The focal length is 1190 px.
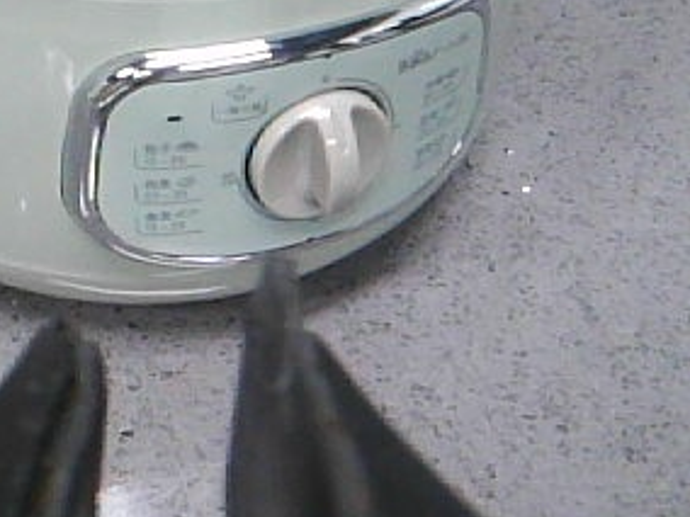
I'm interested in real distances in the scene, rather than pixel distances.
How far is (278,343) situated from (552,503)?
24.6 cm

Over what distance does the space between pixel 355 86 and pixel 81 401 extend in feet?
0.659

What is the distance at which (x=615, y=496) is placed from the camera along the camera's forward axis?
0.351m

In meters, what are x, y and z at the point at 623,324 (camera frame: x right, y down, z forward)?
(0.085, 0.019, 0.391)

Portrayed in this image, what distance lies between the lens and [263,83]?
0.282 m

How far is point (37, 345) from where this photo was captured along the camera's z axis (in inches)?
4.38

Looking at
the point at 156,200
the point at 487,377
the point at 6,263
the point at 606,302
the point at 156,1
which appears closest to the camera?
the point at 156,1

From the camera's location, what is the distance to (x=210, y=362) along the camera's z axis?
0.359m

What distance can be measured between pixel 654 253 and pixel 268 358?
31.6 centimetres

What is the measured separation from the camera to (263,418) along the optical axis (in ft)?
0.368

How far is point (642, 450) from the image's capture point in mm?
362

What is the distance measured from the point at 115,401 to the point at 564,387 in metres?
0.133

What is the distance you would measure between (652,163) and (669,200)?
0.017 metres

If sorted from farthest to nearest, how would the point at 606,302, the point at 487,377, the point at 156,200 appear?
the point at 606,302 → the point at 487,377 → the point at 156,200

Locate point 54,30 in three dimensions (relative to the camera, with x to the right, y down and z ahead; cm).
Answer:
(-6.6, -5.2, 26.5)

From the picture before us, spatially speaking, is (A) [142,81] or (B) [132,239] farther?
(B) [132,239]

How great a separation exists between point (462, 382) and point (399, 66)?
0.109 meters

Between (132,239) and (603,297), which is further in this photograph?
(603,297)

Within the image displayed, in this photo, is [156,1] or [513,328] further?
[513,328]

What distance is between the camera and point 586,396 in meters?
0.371

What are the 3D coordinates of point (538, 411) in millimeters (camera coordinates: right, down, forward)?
(55, 44, 365)

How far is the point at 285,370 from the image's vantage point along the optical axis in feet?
0.364

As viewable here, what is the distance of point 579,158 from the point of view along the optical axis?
1.435 ft
